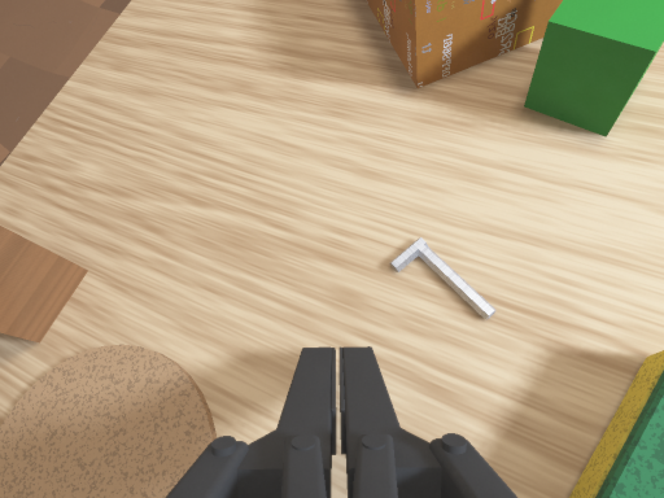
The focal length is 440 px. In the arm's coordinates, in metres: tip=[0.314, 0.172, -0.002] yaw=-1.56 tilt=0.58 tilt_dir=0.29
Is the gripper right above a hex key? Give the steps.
Hex key: pixel (445, 274)
Spot straight below the gripper: (345, 371)
Error right in the image ≈ 0.039 m
Error up in the image ≈ 0.032 m
Image right, in the arm's axes = (cos(yaw), sin(yaw)) = (cos(-1.56), sin(-1.56)) = (0.011, -1.000)
Image up, in the arm's axes = (-sin(yaw), cos(yaw)) = (1.000, 0.011)
Move = error right × image right + error up × image up = 0.039 × (0.011, -1.000) + 0.032 × (1.000, 0.011) = (0.032, -0.039) m
Target = tip + move = (0.314, 0.172) + (0.032, -0.039) = (0.346, 0.133) m
Length of the move = √(0.032² + (-0.039)²) = 0.050 m
Lined up (within 0.02 m)? 0.050 ≥ 0.02, so no
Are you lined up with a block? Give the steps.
Block: pixel (594, 60)
Spot straight below the gripper: (345, 371)
Error right in the image ≈ 0.095 m
Error up in the image ≈ 0.095 m
Image right, in the arm's axes = (cos(yaw), sin(yaw)) = (cos(-1.56), sin(-1.56)) = (0.011, -1.000)
Image up, in the arm's axes = (-sin(yaw), cos(yaw)) = (1.000, 0.011)
Move = error right × image right + error up × image up = 0.095 × (0.011, -1.000) + 0.095 × (1.000, 0.011) = (0.096, -0.094) m
Target = tip + move = (0.314, 0.172) + (0.096, -0.094) = (0.410, 0.078) m
Length of the move = √(0.096² + (-0.094)²) = 0.134 m
Lined up (within 0.02 m)? 0.134 ≥ 0.02, so no
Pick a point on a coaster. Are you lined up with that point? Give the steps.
Coaster: pixel (105, 428)
Spot straight below the gripper: (345, 371)
Error right in the image ≈ -0.089 m
Error up in the image ≈ -0.018 m
Image right, in the arm's axes = (cos(yaw), sin(yaw)) = (cos(-1.56), sin(-1.56)) = (0.011, -1.000)
Image up, in the arm's axes = (-sin(yaw), cos(yaw)) = (1.000, 0.011)
Move = error right × image right + error up × image up = -0.089 × (0.011, -1.000) + (-0.018) × (1.000, 0.011) = (-0.019, 0.089) m
Target = tip + move = (0.314, 0.172) + (-0.019, 0.089) = (0.295, 0.261) m
Length of the move = √((-0.019)² + 0.089²) = 0.091 m
Lined up (within 0.02 m)? 0.091 ≥ 0.02, so no
